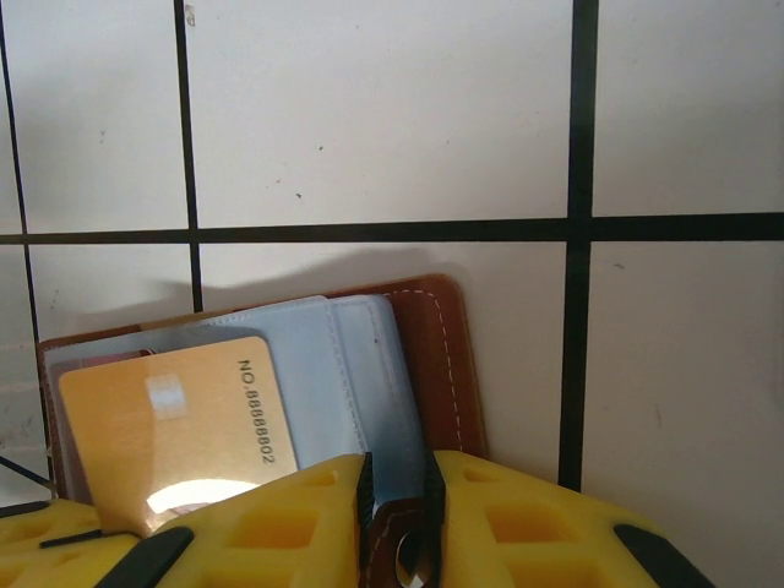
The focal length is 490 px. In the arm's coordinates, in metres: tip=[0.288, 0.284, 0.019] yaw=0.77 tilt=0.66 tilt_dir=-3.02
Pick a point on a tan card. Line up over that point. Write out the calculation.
Tan card: at (180, 431)
Spot straight below the gripper: (403, 477)
Gap right in the picture ≈ -0.054 m
Gap up in the picture ≈ 0.003 m
Picture right, in the arm's axes = (cos(yaw), sin(yaw)) = (cos(0.77), sin(0.77)) = (0.718, 0.696)
Picture up, in the arm's axes = (-sin(yaw), cos(yaw)) = (-0.696, 0.718)
Move = gap right × picture right + gap up × picture up = -0.054 × (0.718, 0.696) + 0.003 × (-0.696, 0.718) = (-0.041, -0.035) m
Target = tip + move = (0.288, 0.284) + (-0.041, -0.035) = (0.247, 0.249) m
Distance to move = √((-0.041)² + (-0.035)²) = 0.054 m
Lined up to begin with (within 0.02 m)? 0.054 ≥ 0.02, so no
